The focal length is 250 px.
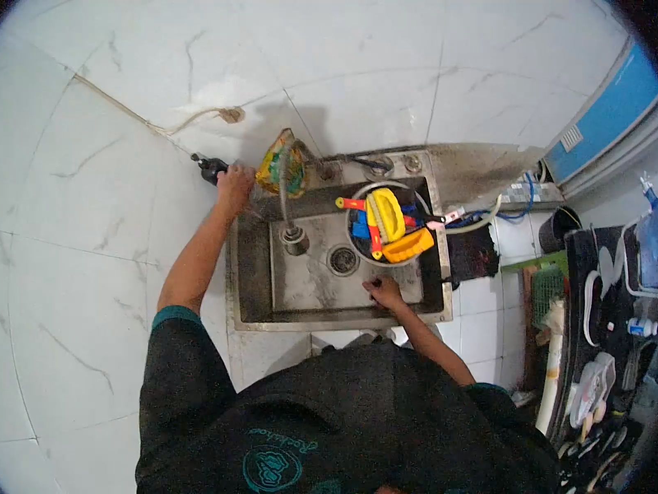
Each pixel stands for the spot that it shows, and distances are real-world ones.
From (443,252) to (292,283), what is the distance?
0.538 metres

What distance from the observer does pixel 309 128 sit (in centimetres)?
54.7

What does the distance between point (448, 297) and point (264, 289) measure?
22.00 inches

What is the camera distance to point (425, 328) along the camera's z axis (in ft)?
1.552

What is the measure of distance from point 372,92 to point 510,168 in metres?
0.642

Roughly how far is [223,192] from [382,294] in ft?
1.388

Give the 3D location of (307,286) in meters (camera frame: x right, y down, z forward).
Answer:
(-0.073, 0.137, 0.869)

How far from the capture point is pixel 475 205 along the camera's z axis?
1109mm

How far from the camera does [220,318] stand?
0.646 m

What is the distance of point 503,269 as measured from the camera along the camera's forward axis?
1.172 m

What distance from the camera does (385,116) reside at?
0.513 meters

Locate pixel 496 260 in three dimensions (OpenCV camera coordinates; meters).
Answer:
(0.936, 0.065, 1.187)

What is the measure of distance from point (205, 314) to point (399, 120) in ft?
2.274

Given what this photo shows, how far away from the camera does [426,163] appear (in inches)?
24.48

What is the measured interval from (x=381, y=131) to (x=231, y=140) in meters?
0.371

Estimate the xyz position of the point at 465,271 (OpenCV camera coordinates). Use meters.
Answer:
(0.742, 0.125, 1.219)

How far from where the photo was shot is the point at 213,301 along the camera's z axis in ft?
2.061

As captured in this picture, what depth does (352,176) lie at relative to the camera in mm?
656
